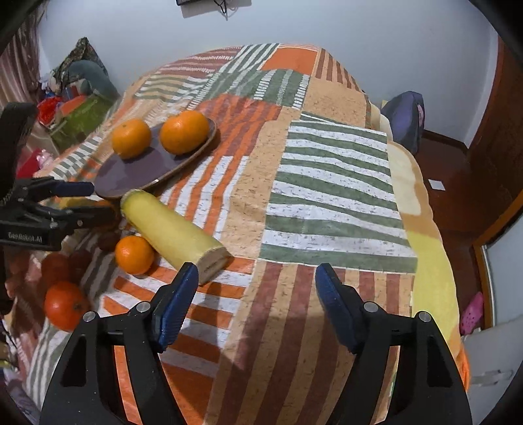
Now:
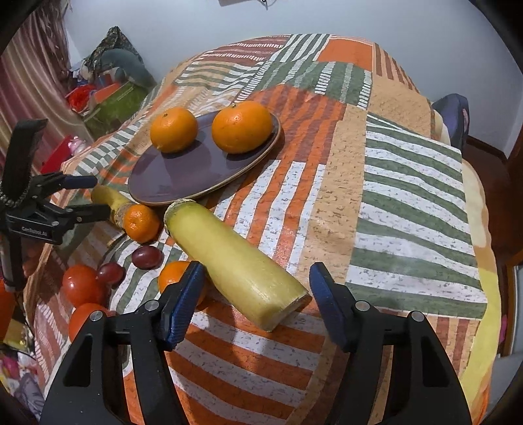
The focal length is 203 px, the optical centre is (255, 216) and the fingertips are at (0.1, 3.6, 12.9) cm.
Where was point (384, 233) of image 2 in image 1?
[295, 202]
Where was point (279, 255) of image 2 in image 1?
[207, 226]
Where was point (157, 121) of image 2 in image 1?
[117, 132]
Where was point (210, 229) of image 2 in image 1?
[155, 211]
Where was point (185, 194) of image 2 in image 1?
[137, 186]
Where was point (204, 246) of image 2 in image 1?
[150, 224]
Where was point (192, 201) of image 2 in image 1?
[141, 190]
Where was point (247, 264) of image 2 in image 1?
[183, 236]
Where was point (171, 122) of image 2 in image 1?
[129, 132]
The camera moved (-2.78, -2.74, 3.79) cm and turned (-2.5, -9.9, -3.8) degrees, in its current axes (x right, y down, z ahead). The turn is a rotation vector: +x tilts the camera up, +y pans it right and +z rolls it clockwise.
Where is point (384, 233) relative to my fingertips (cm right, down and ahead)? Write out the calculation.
Same point in image 1: (295, 202)
Lens distortion: too large to triangulate
Depth: about 12.1 cm
Right of the camera: about 9.1 cm
Down from the camera: about 1.2 cm
Offset = (right, down, depth) - fingertips = (9.1, 1.2, 12.1) - (0.1, 3.6, 12.9) = (9.0, -2.4, -0.8) cm
Between the fingers? no
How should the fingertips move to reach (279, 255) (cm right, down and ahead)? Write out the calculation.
Same point in image 1: (207, 226)
Lens distortion: small
With the camera's turn undone = (207, 226) rotated by (2.5, 9.9, 3.8) degrees = (243, 215)
Parallax in y = 215 - 255 = -40 px
Pixels from centre = 215 - 216 = -1 px
Depth = (focal length * move down - pixels from centre * move ahead) / parallax = (203 * (-2.74) - (-1) * 3.79) / (-40) = (-556.22 - (-3.79)) / (-40) = -552.43 / (-40) = 13.8 cm
Right of the camera = (x - centre x) * depth / focal length = (279 - 255) * 13.8 / 203 = 1.6 cm
Down from the camera = (y - centre y) * depth / focal length = (255 - 216) * 13.8 / 203 = 2.7 cm
Offset = (right, down, depth) - fingertips = (1.6, 2.7, 13.8) - (0.1, 3.6, 12.9) = (1.5, -0.9, 0.9) cm
Between the fingers? maybe
